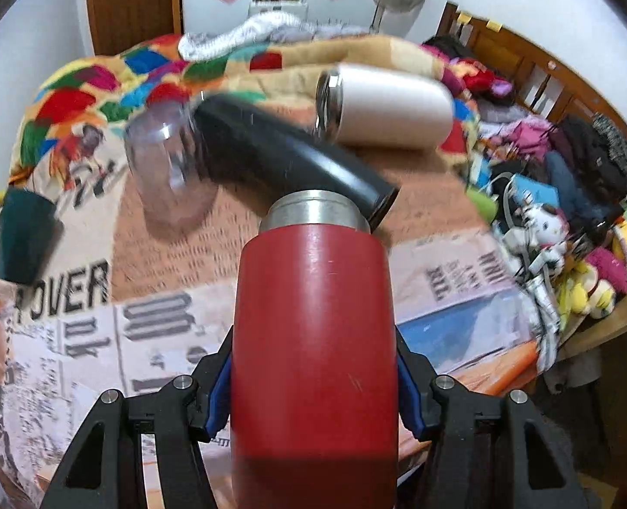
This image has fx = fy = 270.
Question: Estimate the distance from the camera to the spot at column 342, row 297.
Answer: Around 7.8 cm

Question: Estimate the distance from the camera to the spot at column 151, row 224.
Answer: Around 19.9 cm

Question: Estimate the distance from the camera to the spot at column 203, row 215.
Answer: Around 20.9 cm

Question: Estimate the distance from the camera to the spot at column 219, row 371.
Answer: Around 7.9 cm

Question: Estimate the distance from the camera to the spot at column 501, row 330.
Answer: Around 18.7 cm

